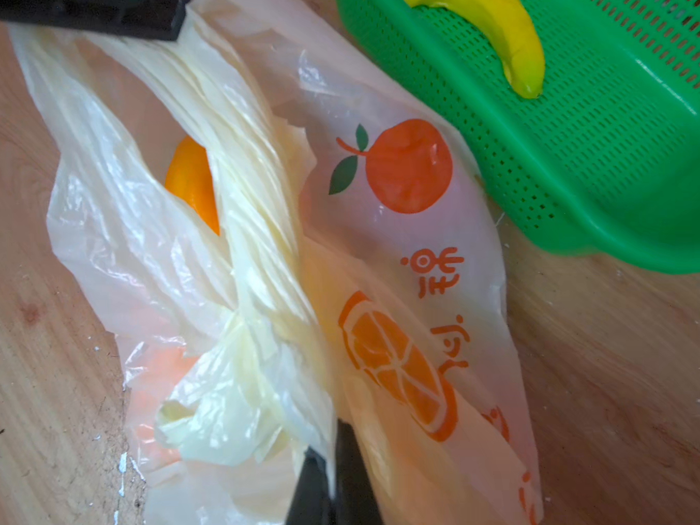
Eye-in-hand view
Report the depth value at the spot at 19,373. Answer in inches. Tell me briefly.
Looking through the camera, the spot at 19,373 is about 9.3 inches away.
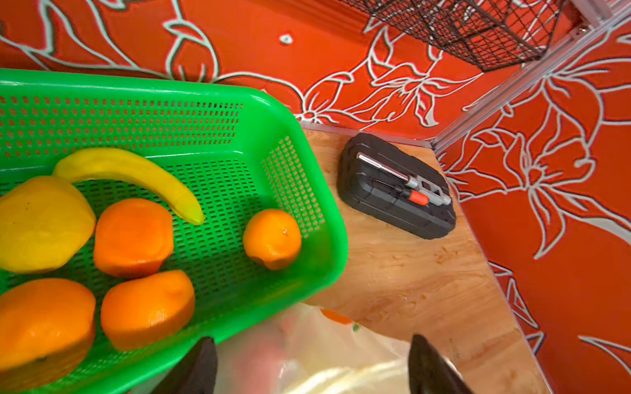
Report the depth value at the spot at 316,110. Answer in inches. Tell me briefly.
Looking through the camera, the spot at 316,110 is about 22.5 inches away.
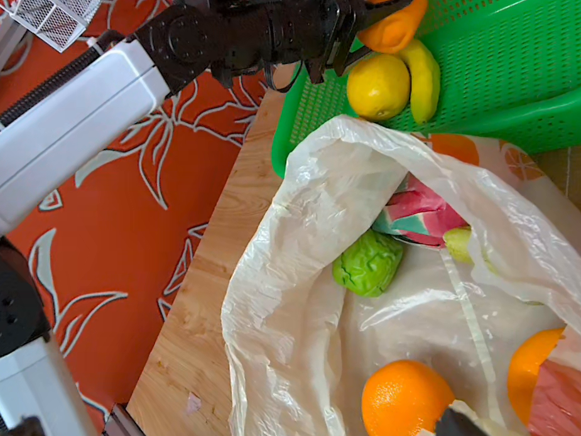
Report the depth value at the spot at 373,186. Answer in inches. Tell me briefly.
Looking through the camera, the spot at 373,186 is about 13.6 inches away.
